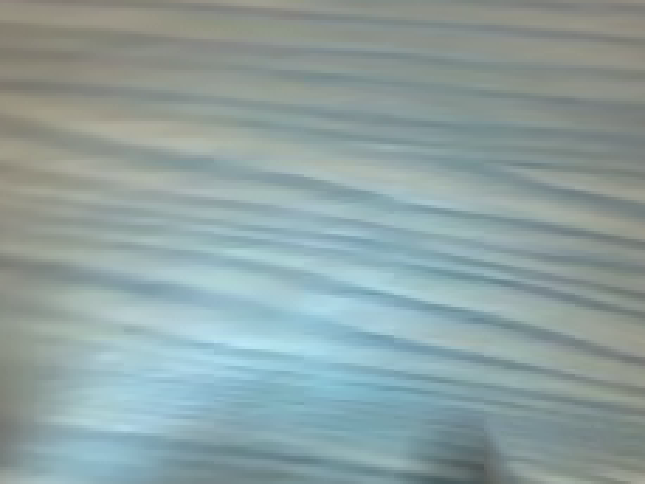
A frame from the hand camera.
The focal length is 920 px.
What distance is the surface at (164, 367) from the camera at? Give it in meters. 0.198 m
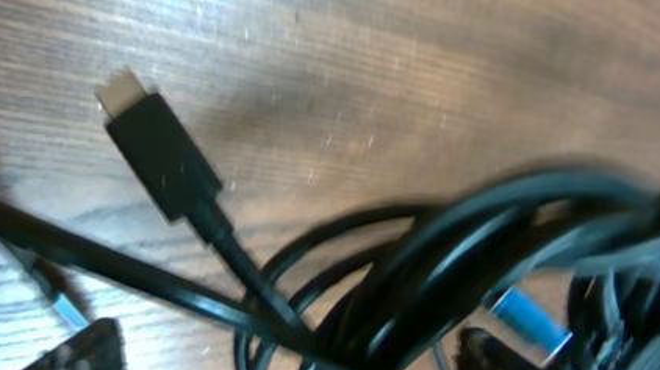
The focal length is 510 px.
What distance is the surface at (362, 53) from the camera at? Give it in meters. 0.224 m
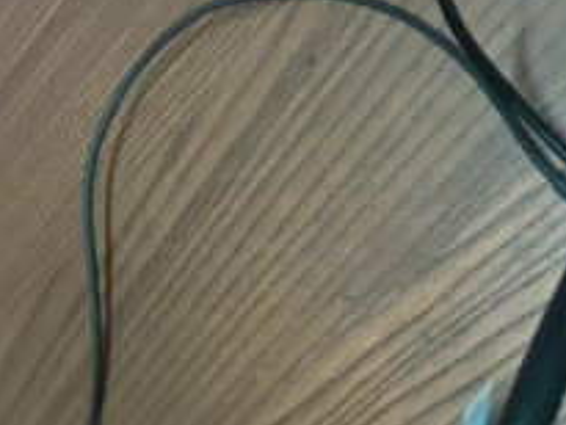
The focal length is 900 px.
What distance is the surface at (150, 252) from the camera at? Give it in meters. 0.412 m
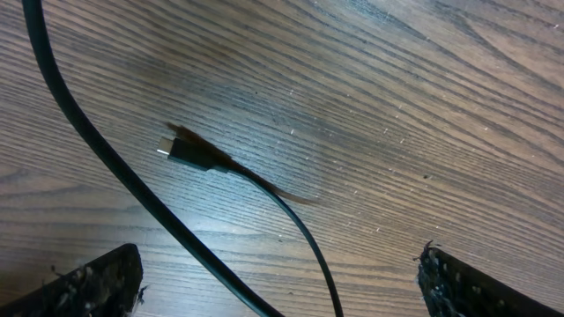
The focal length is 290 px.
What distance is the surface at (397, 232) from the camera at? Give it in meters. 0.204 m
